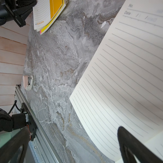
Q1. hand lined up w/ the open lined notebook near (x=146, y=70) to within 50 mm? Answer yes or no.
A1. no

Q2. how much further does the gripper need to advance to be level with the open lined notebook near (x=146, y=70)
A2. 59 mm

